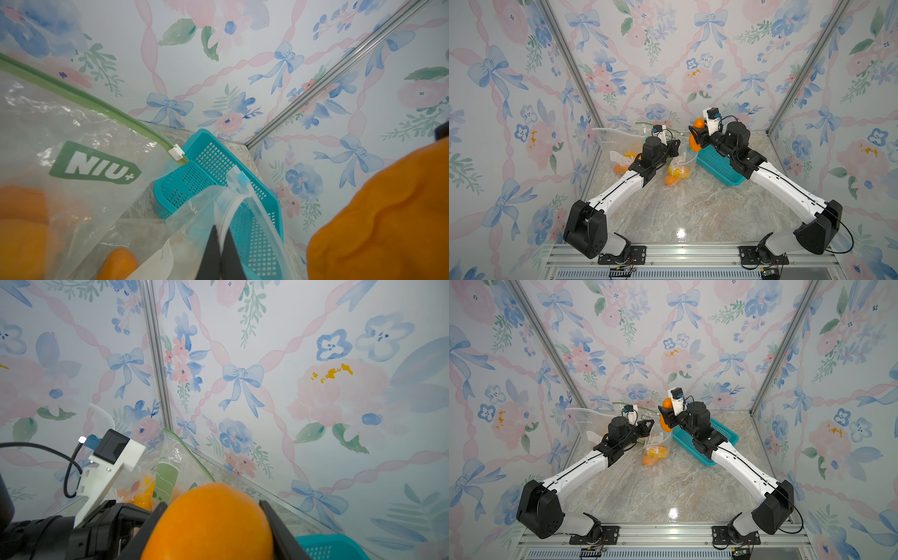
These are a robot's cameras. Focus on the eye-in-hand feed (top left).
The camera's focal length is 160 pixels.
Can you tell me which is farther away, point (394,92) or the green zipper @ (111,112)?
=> Point (394,92)
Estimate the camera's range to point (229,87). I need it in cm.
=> 52.0 centimeters
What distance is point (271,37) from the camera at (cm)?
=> 43.7 centimeters
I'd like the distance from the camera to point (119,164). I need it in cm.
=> 14.4 centimeters
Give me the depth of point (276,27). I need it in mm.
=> 421 millimeters
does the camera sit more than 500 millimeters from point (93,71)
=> Nope
